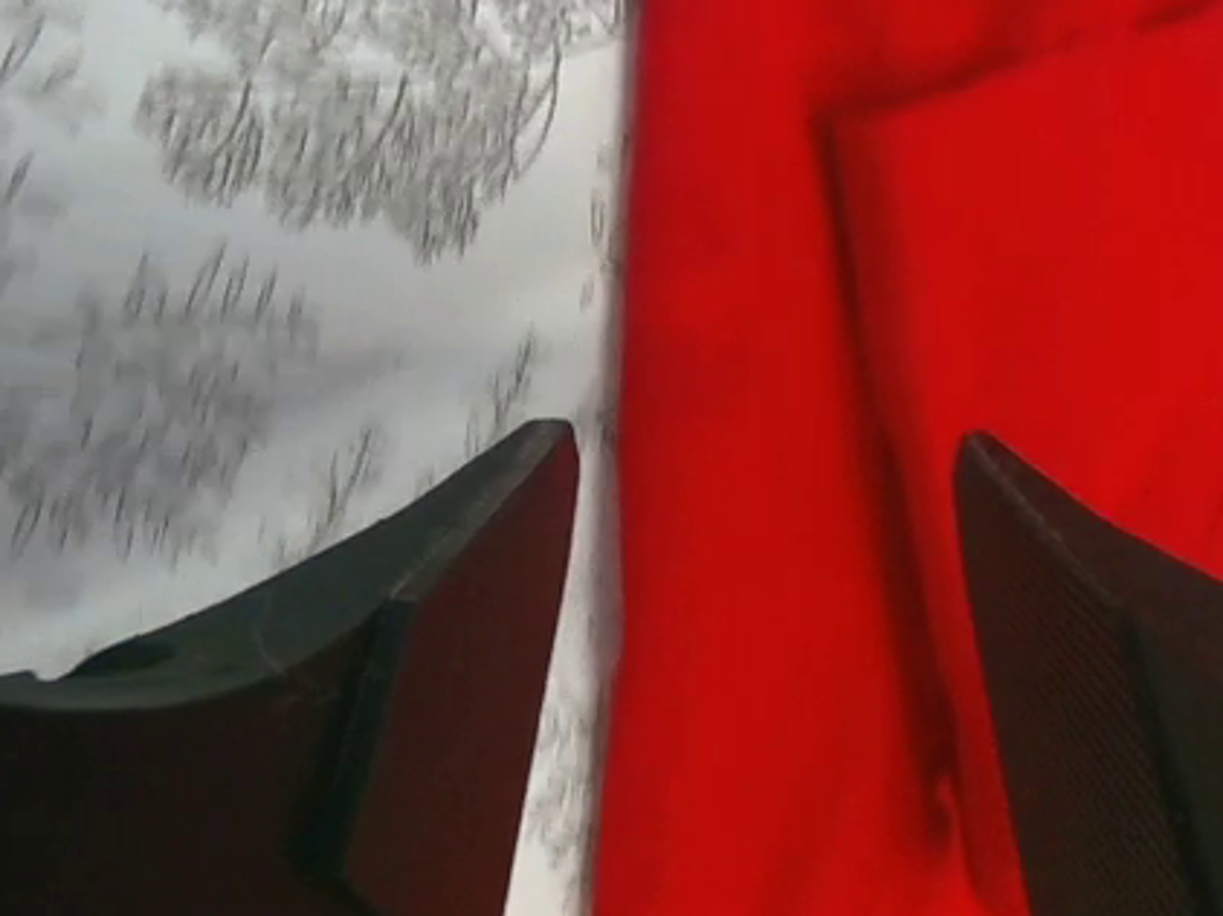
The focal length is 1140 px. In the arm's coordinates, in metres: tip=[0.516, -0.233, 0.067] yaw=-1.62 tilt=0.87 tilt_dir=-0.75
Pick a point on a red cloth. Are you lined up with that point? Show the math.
Red cloth: at (1067, 120)
Spot straight below the gripper: (593, 368)
Offset right in the picture ≈ 0.092 m
Offset up in the picture ≈ 0.037 m
Picture right, in the arm's axes = (cos(yaw), sin(yaw)) = (cos(-1.62), sin(-1.62)) = (-0.049, -0.999)
Picture up, in the arm's axes = (-sin(yaw), cos(yaw)) = (0.999, -0.049)
Move = offset right * picture right + offset up * picture up = 0.092 * (-0.049, -0.999) + 0.037 * (0.999, -0.049) = (0.032, -0.094) m
Target = tip + move = (0.516, -0.233) + (0.032, -0.094) = (0.548, -0.327) m
Length of the move = sqrt(0.032^2 + (-0.094)^2) = 0.099 m
Lined up (within 0.02 m)? 0.099 >= 0.02, so no
